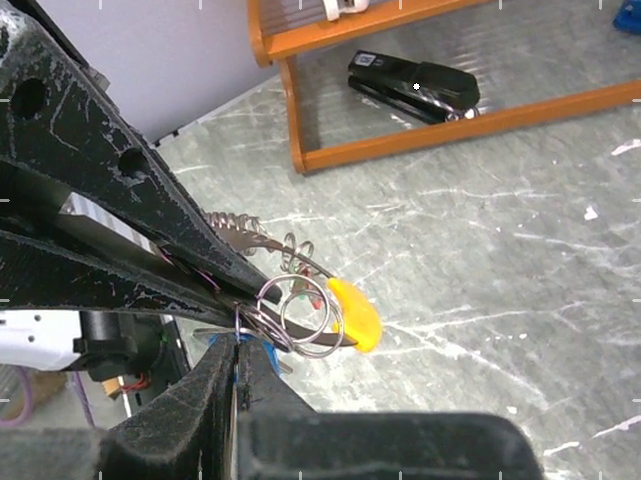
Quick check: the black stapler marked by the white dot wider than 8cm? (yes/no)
no
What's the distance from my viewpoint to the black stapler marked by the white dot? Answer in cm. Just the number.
49.6
